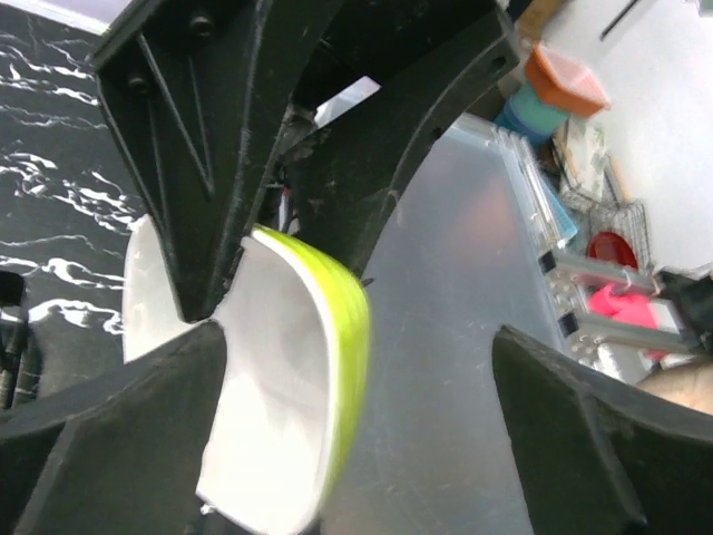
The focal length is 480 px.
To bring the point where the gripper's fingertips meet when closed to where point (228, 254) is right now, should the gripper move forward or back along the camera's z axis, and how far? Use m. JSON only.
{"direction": "back", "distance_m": 0.019}

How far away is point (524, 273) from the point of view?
71.9cm

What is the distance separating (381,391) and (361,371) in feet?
1.196

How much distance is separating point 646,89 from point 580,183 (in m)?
0.651

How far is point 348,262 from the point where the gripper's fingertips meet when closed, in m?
0.035

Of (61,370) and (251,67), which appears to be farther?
(61,370)

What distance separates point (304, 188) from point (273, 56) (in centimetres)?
7.9

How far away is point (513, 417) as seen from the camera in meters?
0.117

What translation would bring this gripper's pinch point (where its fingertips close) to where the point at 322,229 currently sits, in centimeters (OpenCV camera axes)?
(-1.3, -3.4, 3.7)

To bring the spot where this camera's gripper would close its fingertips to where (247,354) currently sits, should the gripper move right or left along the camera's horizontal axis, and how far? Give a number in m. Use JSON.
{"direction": "left", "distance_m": 0.038}

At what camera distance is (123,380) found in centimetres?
9.5

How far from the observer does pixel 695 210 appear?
2.031 m

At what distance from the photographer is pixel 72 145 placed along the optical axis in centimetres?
49.1

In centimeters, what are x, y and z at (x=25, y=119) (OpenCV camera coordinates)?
(-33.1, -14.7, 48.2)

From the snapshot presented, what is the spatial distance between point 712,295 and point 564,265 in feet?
0.905

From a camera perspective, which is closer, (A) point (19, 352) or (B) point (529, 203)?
(A) point (19, 352)

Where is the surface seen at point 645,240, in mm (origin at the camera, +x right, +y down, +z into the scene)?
(1267, -120, 2073)

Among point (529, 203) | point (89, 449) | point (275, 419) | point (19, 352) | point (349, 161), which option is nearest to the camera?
point (89, 449)

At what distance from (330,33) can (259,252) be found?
7.5 cm

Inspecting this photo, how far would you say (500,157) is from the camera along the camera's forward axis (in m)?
0.875

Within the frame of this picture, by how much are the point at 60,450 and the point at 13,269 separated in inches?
16.44

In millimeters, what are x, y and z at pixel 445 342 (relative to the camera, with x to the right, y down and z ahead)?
(106, 90, 573)

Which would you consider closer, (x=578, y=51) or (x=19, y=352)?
(x=19, y=352)

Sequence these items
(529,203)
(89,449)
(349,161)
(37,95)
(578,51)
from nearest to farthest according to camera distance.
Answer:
(89,449)
(349,161)
(37,95)
(529,203)
(578,51)

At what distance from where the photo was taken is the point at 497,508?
19.04 inches

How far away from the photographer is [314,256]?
0.463ft

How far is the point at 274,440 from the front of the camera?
0.159m
